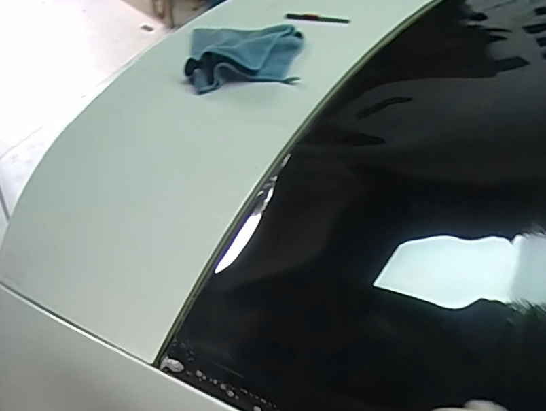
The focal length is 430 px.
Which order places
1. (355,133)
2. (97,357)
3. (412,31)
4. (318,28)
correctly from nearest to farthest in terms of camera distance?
(97,357) → (318,28) → (412,31) → (355,133)

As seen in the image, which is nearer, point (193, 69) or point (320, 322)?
point (193, 69)

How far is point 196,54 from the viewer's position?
2.409ft

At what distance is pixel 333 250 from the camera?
1197 mm

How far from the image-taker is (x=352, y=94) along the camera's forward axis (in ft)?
2.837

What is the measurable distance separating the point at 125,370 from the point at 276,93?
0.476 meters

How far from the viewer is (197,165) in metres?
0.780

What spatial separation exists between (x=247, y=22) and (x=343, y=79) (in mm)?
403

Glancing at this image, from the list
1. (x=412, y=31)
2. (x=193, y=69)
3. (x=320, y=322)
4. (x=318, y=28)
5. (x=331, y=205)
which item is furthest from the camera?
(x=320, y=322)

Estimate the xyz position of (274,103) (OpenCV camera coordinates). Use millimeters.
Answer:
(3, -174, 733)

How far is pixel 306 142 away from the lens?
0.896 meters

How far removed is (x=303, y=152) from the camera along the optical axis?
3.017ft

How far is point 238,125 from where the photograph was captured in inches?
29.55

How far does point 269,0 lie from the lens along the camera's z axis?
1005 millimetres

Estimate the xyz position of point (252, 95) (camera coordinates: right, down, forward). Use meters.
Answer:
(-0.035, -0.184, 0.721)

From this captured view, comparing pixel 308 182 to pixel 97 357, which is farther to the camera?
pixel 308 182

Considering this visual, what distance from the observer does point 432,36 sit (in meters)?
0.935

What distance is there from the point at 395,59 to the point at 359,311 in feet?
2.310

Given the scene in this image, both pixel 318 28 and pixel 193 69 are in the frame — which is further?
pixel 318 28

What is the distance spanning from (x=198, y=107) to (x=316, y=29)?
0.861 ft

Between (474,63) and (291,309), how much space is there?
0.814m

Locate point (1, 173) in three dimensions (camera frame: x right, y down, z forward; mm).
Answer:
(-1265, -147, 2002)

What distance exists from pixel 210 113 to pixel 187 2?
216.2 centimetres
